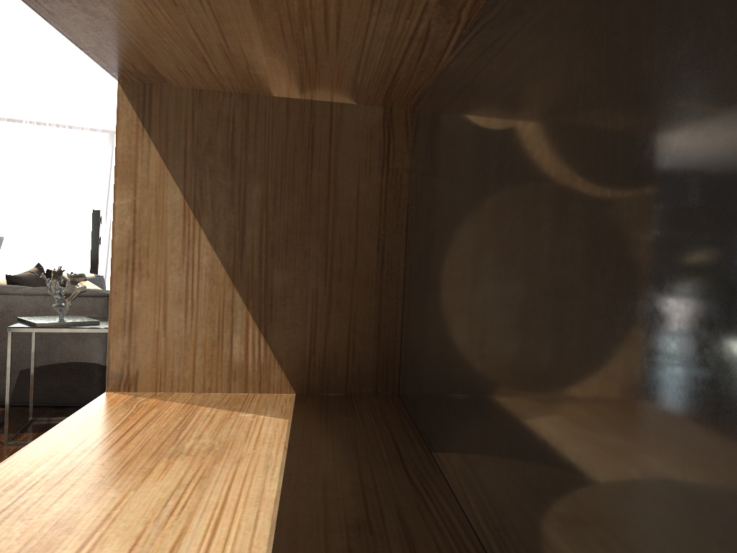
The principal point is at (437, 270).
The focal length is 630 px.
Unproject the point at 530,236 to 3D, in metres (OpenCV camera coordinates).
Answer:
(0.04, -0.01, 0.26)

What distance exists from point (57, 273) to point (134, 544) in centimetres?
341

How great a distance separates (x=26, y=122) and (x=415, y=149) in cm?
962

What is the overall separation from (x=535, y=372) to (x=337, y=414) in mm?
332

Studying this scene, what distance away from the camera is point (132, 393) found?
58 cm

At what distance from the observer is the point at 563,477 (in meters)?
0.22

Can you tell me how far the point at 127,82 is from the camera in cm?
58

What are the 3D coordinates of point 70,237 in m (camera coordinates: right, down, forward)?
(-5.00, -0.45, 8.63)

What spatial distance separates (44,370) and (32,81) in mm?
3976

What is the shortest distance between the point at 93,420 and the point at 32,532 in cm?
20

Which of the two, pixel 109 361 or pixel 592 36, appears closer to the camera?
pixel 592 36

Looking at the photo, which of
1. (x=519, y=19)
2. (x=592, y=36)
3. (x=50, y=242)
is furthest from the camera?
(x=50, y=242)

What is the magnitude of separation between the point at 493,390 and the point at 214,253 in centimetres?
38

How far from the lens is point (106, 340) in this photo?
3688mm

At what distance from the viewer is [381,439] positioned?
0.48 meters

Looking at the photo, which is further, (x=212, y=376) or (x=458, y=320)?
(x=212, y=376)

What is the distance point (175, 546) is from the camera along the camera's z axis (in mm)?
294

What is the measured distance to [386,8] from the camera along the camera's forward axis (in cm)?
37

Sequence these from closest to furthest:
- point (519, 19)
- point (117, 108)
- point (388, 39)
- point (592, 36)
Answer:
point (592, 36), point (519, 19), point (388, 39), point (117, 108)

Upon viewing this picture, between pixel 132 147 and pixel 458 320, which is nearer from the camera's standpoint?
pixel 458 320

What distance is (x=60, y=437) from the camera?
1.46 feet

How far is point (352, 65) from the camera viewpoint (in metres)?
0.49

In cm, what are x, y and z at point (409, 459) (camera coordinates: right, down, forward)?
(-2, 13, 43)
